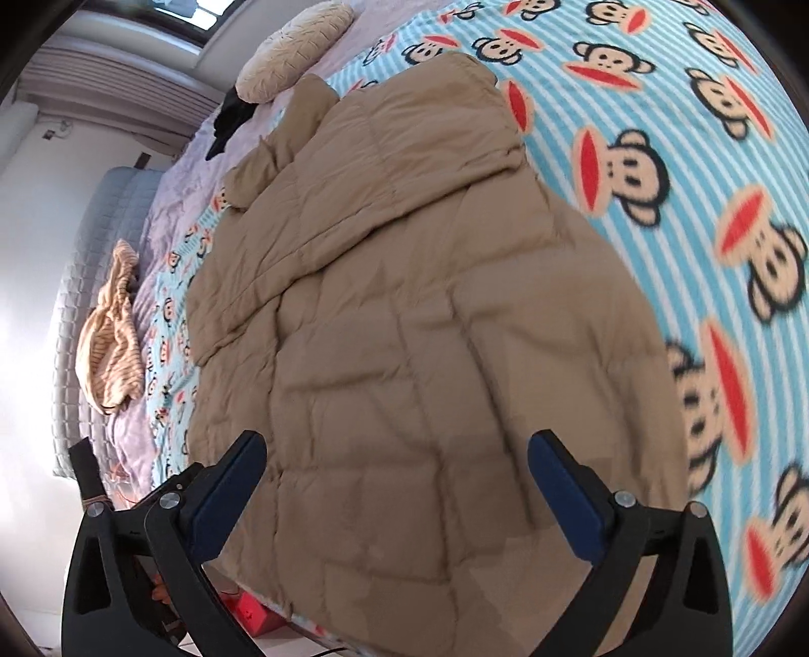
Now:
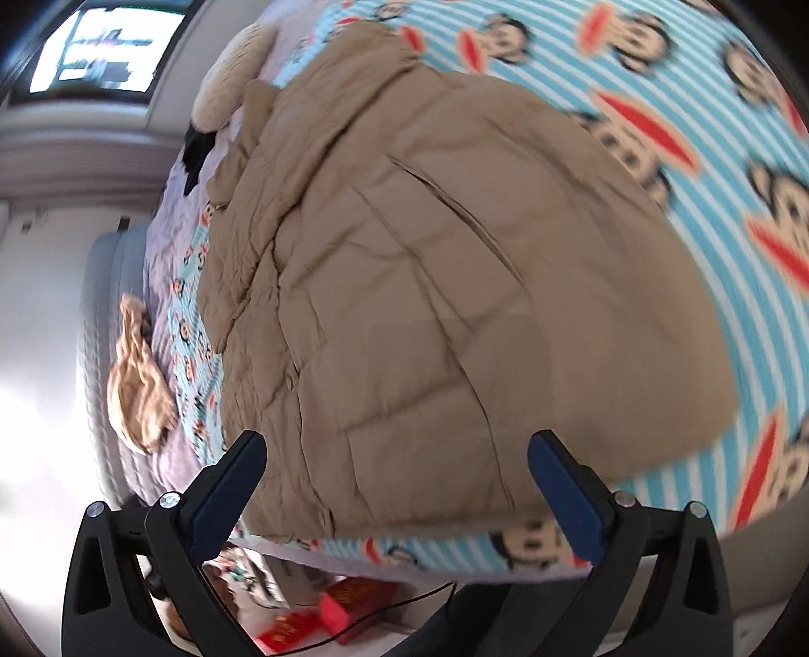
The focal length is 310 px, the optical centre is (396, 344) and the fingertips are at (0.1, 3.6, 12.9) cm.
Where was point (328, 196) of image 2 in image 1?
[358, 297]
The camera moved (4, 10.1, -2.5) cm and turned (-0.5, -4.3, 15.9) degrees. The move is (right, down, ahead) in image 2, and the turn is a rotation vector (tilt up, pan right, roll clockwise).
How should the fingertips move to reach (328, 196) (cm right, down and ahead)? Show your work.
Same point in image 1: (358, 297)
Lens distortion: too large to triangulate
Estimated depth ≈ 24.4 cm
Right of the camera ≈ -5.9 cm
Down from the camera ≈ -13.0 cm
From the fingertips = (right, down, depth) − fingertips = (-5.9, -13.0, 24.4) − (0.1, 3.6, 12.9) = (-6.0, -16.6, 11.5) cm
Is that point where the fingertips would close? no
